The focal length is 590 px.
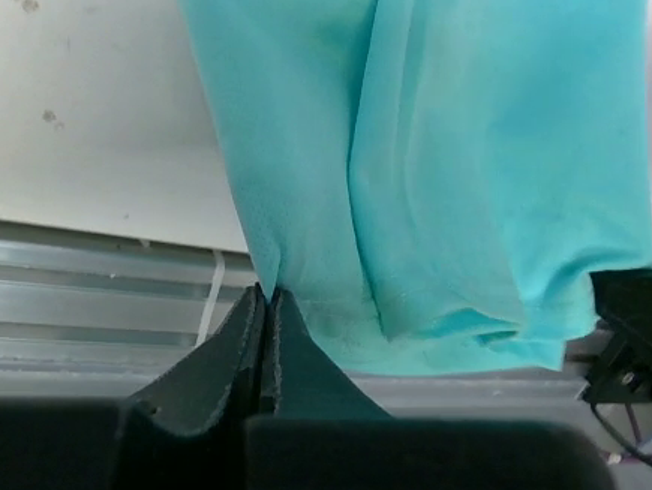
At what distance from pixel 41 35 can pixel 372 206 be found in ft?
0.419

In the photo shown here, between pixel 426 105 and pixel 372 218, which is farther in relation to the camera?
pixel 426 105

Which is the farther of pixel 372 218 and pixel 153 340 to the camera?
pixel 153 340

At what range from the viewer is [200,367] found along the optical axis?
92mm

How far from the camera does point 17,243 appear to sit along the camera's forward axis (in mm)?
226

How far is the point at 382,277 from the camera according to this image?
0.668 ft

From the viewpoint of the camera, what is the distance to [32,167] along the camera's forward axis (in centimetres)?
21.4

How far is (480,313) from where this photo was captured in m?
0.219

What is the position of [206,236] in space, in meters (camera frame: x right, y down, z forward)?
(-0.054, -0.004, 0.260)

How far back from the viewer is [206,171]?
0.244 metres

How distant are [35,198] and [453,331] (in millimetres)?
166

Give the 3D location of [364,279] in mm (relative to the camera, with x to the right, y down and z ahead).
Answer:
(13, 12, 202)

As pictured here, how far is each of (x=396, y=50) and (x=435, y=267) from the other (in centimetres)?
8.5

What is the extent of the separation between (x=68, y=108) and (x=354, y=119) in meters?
0.106

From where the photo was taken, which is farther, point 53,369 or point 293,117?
point 53,369

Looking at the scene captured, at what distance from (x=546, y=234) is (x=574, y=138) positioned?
0.136 ft

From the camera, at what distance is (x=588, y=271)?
0.746ft

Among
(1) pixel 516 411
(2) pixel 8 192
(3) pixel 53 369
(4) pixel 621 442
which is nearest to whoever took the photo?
(2) pixel 8 192

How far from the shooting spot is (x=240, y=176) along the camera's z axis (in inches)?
6.84

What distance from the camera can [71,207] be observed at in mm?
229

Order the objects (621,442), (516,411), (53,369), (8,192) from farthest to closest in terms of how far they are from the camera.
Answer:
(621,442) → (516,411) → (53,369) → (8,192)

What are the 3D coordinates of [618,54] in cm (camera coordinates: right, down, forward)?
(12.1, -7.9, 24.6)

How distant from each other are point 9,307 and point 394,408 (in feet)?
0.777
